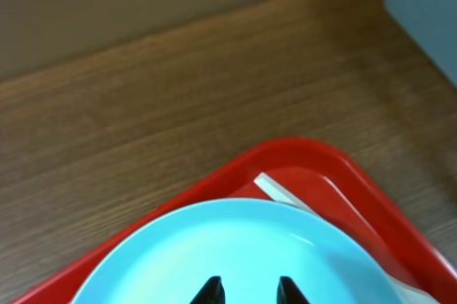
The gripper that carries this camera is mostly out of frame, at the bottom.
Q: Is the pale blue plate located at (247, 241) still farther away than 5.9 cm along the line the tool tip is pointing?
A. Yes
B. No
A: A. Yes
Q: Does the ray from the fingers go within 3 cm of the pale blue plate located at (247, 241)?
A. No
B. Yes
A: A. No
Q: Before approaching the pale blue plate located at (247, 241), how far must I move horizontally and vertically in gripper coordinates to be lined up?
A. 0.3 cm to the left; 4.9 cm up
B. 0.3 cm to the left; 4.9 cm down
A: B. 0.3 cm to the left; 4.9 cm down
